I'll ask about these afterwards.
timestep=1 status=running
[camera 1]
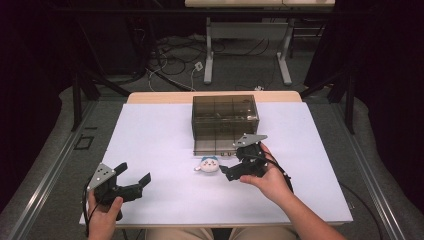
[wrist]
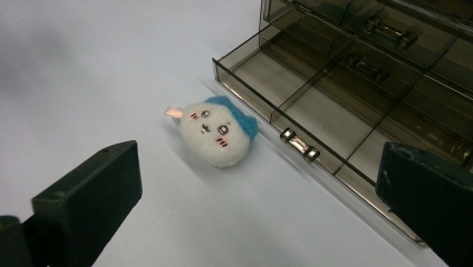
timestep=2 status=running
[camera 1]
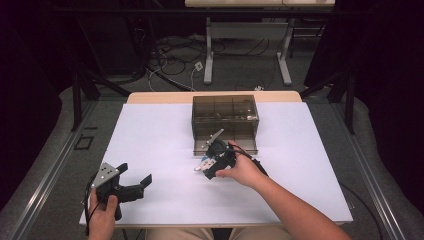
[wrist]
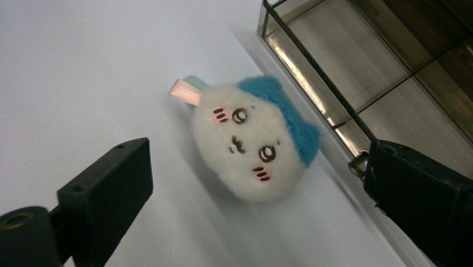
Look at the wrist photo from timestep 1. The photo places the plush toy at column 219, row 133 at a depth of 0.186 meters.
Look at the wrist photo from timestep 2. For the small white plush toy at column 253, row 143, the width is 0.063 meters.
